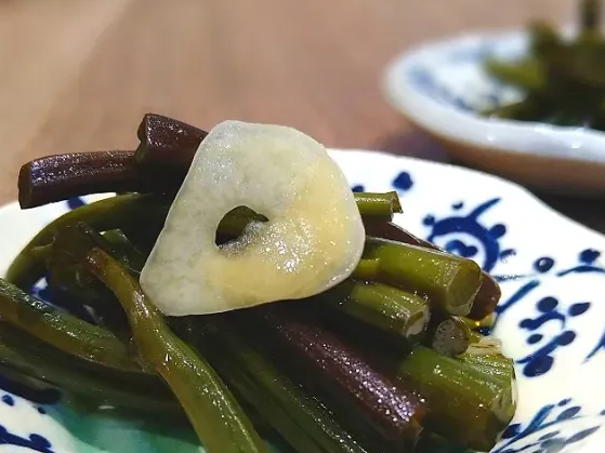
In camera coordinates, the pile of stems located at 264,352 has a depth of 6.9 inches.
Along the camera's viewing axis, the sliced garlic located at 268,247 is 6.7 inches out.
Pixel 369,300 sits 6.7 inches from the camera.
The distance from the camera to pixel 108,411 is 7.4 inches.
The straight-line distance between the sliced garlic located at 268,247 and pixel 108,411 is 1.5 inches.
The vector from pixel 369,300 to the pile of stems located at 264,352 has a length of 0.6 inches.
